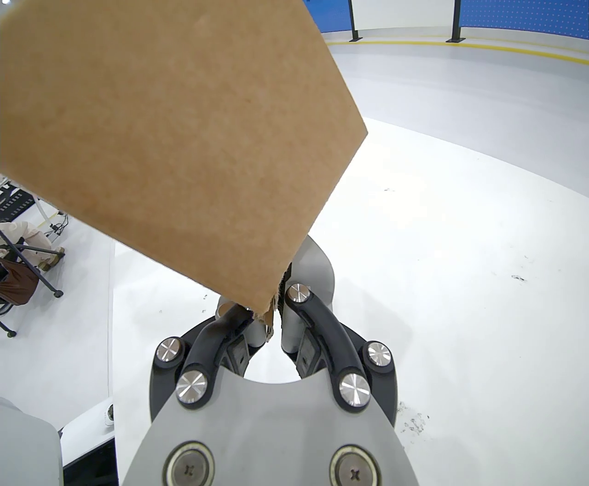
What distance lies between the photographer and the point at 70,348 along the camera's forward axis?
1.283 meters

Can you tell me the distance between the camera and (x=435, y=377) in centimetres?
17.9

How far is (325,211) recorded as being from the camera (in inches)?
12.89

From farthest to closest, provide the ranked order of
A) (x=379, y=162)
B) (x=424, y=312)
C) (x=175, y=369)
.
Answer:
(x=379, y=162)
(x=424, y=312)
(x=175, y=369)

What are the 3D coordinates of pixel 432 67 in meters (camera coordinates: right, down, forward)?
(1.301, -1.514, 1.673)

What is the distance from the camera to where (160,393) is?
2.67 inches

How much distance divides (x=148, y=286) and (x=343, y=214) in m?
0.329

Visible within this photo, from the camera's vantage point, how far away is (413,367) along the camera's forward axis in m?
0.189

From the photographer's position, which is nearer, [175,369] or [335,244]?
[175,369]

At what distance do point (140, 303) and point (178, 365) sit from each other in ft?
1.108

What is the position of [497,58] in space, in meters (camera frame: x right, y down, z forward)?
(1.713, -1.481, 1.448)

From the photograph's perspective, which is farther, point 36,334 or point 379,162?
point 36,334

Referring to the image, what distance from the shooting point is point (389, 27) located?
2.272 metres

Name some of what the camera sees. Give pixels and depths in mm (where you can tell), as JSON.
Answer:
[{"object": "table", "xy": [437, 253], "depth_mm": 234}, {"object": "carton", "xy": [175, 138]}]

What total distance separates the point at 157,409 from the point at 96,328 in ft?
5.453

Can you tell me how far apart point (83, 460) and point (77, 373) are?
88.6cm

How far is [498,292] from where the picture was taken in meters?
0.193

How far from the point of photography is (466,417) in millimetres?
157
